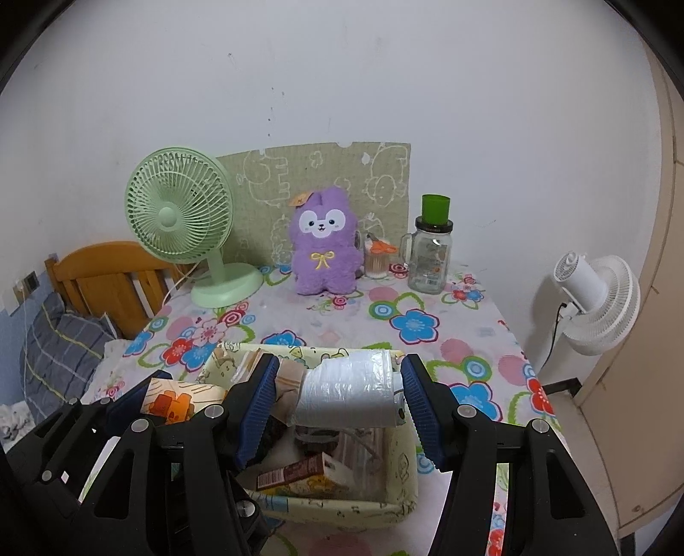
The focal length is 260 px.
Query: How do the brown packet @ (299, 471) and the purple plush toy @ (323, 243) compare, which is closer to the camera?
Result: It looks like the brown packet is nearer.
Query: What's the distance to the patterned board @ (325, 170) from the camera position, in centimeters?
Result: The patterned board @ (325, 170) sits about 53.1 cm away.
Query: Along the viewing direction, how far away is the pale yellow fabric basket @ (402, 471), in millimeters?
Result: That's 152 mm.
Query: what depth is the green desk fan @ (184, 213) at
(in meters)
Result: Roughly 0.356 m from the viewpoint.
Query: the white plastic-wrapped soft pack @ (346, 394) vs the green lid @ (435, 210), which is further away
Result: I think the green lid.
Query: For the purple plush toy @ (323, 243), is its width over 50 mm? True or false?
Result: true
